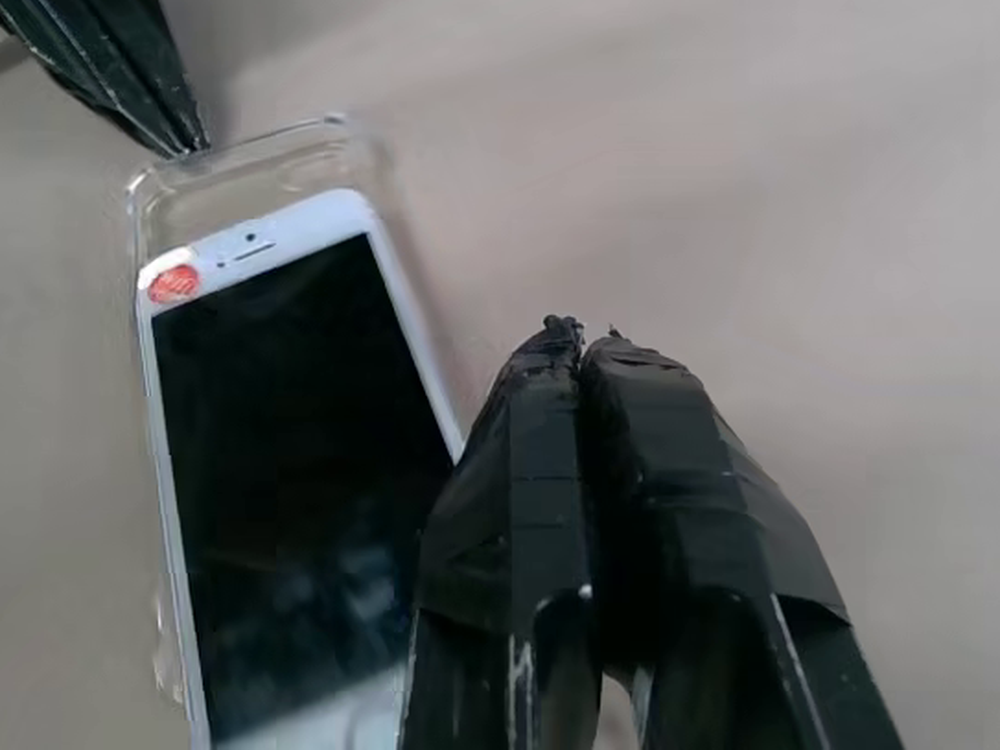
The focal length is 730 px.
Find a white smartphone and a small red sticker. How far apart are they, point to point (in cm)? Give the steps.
White smartphone: pixel (330, 327), depth ~ 15.2 cm
Small red sticker: pixel (174, 284), depth ~ 15.9 cm
Offset across the image ~ 3.7 cm
Depth offset = 15.9 - 15.2 = 0.7 cm
Total distance = sqrt(offset across the image**2 + depth offset**2) = sqrt(3.7**2 + 0.7**2) = 3.8 cm
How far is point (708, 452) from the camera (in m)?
0.066
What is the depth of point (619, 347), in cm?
8.9
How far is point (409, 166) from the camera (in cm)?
16.8
